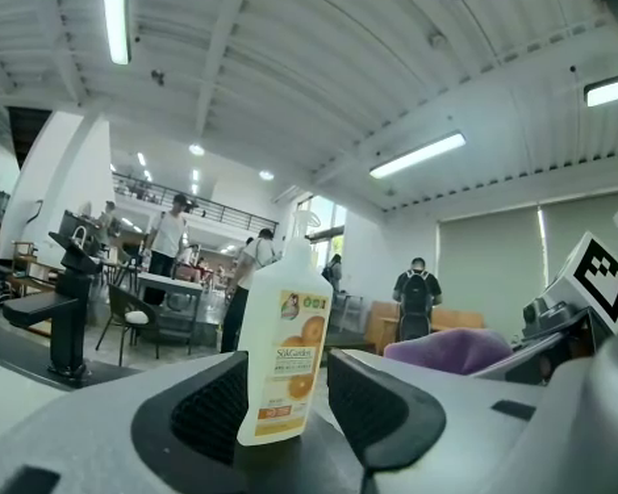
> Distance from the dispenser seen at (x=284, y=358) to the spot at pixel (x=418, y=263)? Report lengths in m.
2.66
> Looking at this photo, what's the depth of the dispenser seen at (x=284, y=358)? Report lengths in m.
0.20
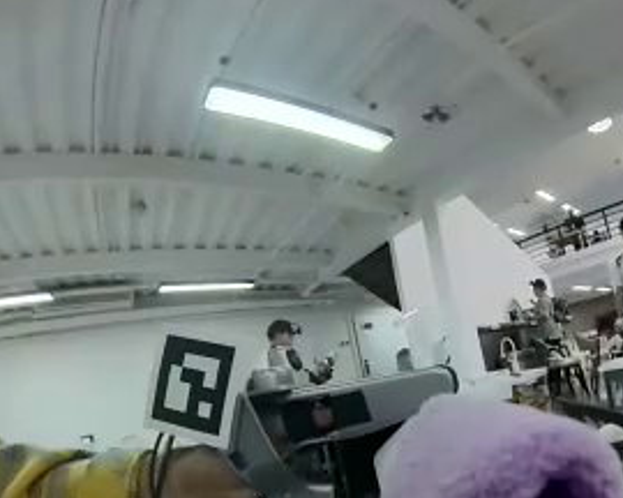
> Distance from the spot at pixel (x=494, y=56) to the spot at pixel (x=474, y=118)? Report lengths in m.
0.87
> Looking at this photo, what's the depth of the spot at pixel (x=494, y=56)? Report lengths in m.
1.98
